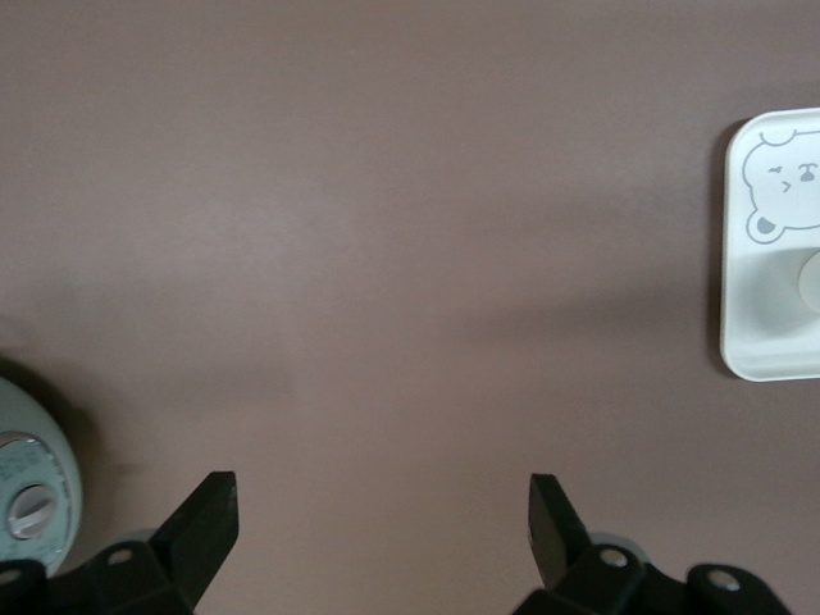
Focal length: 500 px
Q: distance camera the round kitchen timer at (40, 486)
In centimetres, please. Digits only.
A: 40.3
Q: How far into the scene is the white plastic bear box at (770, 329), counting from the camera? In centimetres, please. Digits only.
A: 42.7
